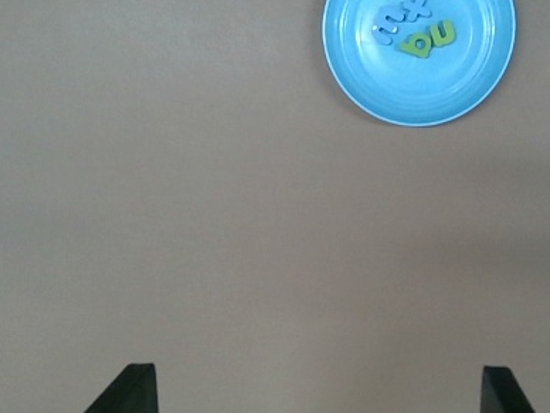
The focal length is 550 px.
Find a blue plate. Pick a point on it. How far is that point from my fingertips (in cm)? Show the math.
Where the fingertips would meet: pixel (318, 397), depth ≈ 16.4 cm
Blue plate: pixel (420, 12), depth ≈ 58.3 cm
Forward = object depth − fingertip depth = 58.3 − 16.4 = 41.9 cm
Right of the fingertips ≈ 8.2 cm
Down from the fingertips ≈ -25.0 cm
Total distance = √(forward² + right² + down²) = √(41.9² + 8.2² + (-25.0)²) = 49.5 cm
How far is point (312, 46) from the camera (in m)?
0.603
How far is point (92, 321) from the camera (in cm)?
67.0
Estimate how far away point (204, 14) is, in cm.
60.1
